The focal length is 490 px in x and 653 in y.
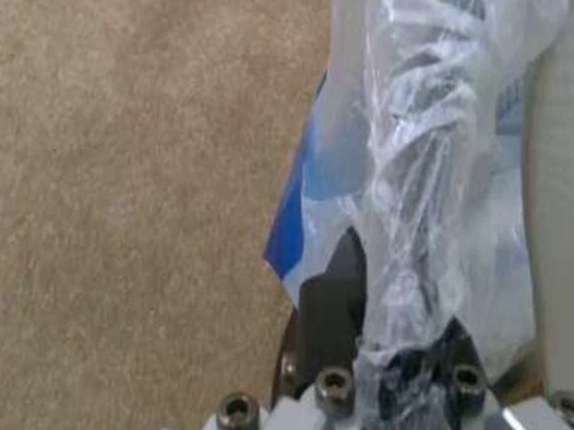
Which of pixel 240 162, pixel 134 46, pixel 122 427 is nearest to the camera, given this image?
pixel 122 427

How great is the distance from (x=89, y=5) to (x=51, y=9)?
0.118ft

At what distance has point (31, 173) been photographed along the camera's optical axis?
44.2cm

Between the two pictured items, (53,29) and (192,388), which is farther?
(53,29)

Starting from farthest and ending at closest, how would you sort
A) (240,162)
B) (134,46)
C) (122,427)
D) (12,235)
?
(134,46)
(240,162)
(12,235)
(122,427)

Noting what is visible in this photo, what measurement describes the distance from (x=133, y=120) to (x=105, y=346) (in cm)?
17.1

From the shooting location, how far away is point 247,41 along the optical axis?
1.765 ft

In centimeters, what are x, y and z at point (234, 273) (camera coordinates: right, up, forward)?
(-4.5, -3.8, 42.3)

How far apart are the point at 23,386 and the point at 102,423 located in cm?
6.3

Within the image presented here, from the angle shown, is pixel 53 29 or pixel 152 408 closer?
pixel 152 408

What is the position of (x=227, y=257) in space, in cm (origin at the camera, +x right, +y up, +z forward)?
(-5.1, -2.9, 42.9)

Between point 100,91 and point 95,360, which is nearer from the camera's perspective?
point 95,360

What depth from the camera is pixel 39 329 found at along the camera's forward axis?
0.39m

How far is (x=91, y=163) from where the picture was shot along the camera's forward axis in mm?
453

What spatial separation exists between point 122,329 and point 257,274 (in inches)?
4.48

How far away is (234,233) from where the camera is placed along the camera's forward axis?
44.0cm

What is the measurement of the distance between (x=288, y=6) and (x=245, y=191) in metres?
0.20

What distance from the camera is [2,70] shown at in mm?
486

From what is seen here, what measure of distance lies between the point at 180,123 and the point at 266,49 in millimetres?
118

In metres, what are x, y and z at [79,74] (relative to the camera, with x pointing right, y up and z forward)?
(-0.199, 0.101, 0.493)

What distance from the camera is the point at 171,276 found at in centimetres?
41.6

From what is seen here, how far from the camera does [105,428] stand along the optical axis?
0.36 meters

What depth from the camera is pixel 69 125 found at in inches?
18.41
